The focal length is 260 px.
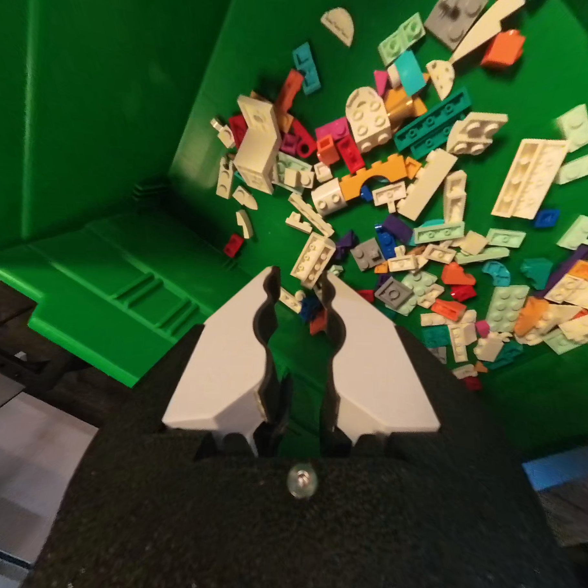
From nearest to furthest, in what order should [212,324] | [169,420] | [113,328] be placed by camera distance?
[169,420] → [212,324] → [113,328]

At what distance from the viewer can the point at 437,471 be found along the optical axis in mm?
53

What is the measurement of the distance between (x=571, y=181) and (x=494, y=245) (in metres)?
0.039

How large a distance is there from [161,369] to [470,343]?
18.4cm

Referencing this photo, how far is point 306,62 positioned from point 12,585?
2.566 metres

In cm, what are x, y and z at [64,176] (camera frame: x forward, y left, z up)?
(11.1, 9.5, 4.8)

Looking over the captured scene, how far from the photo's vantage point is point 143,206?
0.540ft

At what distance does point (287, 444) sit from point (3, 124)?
0.536ft

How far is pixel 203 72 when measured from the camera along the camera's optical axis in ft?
0.437

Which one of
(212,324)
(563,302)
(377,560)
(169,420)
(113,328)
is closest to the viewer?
(377,560)

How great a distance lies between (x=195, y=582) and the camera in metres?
0.038

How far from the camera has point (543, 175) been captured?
0.384ft

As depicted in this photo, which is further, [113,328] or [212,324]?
[113,328]

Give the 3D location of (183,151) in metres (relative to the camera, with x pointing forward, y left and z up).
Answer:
(0.156, 0.065, 0.083)

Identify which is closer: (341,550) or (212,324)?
(341,550)

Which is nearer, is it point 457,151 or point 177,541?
point 177,541

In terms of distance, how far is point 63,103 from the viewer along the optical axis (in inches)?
3.68

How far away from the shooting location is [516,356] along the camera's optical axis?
170 mm

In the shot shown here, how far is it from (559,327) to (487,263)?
6.1 cm

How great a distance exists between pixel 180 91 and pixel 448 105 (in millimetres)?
125

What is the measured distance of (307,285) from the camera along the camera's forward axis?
0.173 metres

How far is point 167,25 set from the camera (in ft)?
0.343

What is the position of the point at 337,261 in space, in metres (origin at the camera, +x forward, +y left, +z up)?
(0.168, -0.028, 0.020)
